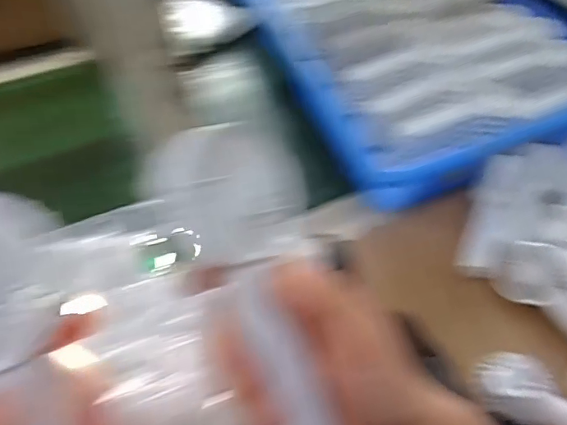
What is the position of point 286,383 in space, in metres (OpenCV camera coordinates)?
(0.002, 0.074, 0.207)

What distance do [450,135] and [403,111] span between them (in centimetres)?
6.2

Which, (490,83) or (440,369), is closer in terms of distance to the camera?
(440,369)

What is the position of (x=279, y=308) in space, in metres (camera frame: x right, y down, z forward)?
(-0.001, 0.041, 0.206)

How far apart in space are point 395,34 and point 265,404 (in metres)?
0.550

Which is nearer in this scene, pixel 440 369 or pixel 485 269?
pixel 440 369

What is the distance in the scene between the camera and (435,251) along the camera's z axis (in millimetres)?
464

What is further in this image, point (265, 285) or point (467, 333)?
point (467, 333)

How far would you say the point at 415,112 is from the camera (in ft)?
1.767

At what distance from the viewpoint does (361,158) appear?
20.09 inches

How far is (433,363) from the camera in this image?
37.7 centimetres

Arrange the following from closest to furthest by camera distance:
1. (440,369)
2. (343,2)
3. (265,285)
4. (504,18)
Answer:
(265,285) < (440,369) < (504,18) < (343,2)

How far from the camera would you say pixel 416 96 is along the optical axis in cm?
54.6

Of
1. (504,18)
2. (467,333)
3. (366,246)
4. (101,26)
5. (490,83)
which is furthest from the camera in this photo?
(101,26)

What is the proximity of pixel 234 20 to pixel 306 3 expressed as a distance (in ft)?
0.352

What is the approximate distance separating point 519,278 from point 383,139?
20.3cm

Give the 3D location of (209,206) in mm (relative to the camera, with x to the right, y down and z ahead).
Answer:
(-28, -2, 187)

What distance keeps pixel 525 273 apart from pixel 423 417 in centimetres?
27.4

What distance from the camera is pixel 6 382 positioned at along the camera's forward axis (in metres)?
0.170

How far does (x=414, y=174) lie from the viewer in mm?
499

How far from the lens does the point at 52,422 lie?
179 mm

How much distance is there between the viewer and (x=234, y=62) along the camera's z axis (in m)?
0.694

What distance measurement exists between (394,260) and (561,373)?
0.580 feet
